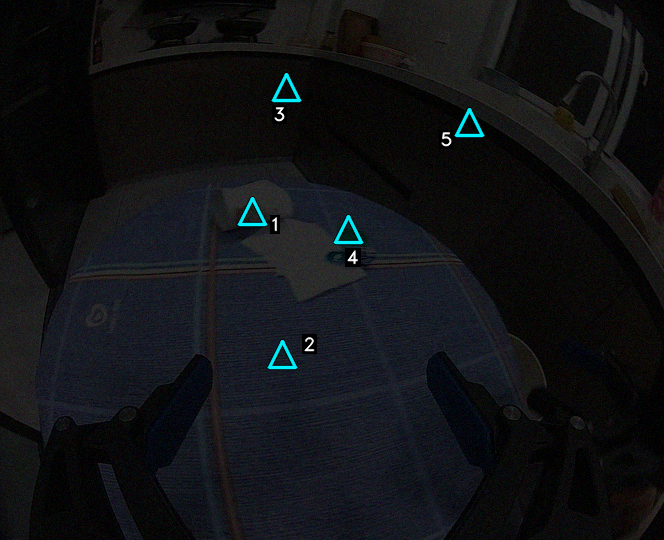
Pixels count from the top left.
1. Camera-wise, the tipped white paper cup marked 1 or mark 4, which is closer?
the tipped white paper cup marked 1
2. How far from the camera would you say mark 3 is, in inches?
51.2 inches
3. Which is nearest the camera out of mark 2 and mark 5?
mark 2
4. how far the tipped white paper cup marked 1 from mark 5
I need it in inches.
26.3 inches
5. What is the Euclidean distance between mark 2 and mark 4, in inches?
7.8 inches
